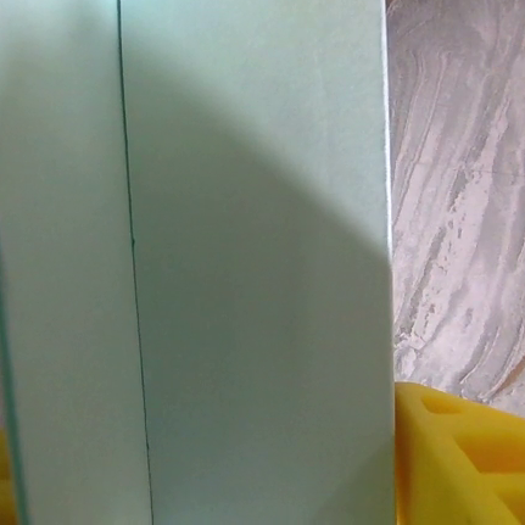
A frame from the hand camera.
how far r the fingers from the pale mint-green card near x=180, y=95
approx 0.061 meters
